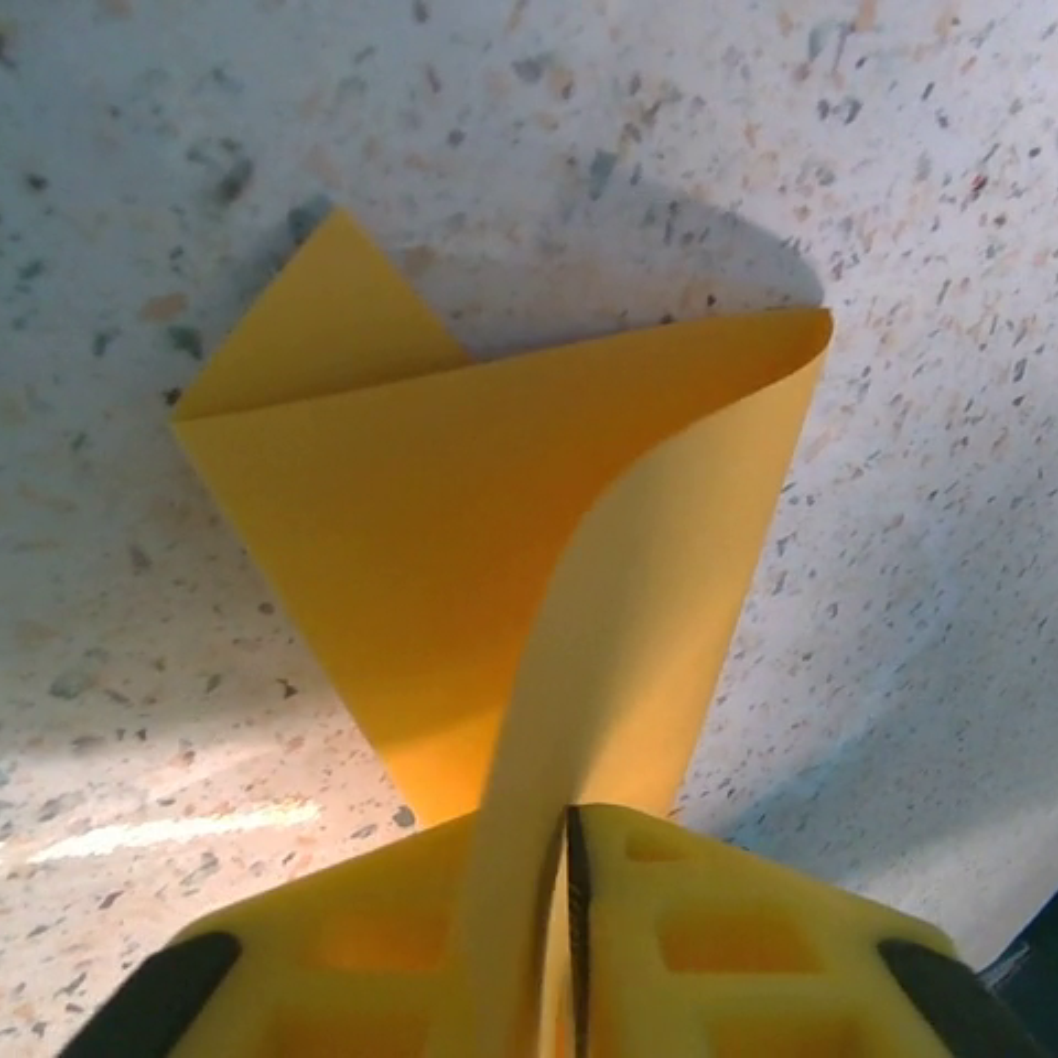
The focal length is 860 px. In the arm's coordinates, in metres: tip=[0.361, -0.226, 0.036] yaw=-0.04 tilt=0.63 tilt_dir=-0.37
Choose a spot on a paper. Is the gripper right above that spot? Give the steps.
Paper: at (530, 530)
Going straight down, the gripper lands at: (462, 715)
Offset right in the picture: about 0.010 m
Offset up in the picture: about 0.025 m
Picture right, in the arm's axes = (cos(yaw), sin(yaw)) = (cos(-0.04), sin(-0.04)) = (0.999, -0.040)
Picture up, in the arm's axes = (-sin(yaw), cos(yaw)) = (0.040, 0.999)
Move = offset right * picture right + offset up * picture up = 0.010 * (0.999, -0.040) + 0.025 * (0.040, 0.999) = (0.011, 0.025) m
Goal = tip + move = (0.361, -0.226) + (0.011, 0.025) = (0.372, -0.201) m
Length of the move = sqrt(0.011^2 + 0.025^2) = 0.027 m
Lined up (within 0.02 m)? 0.027 >= 0.02, so no
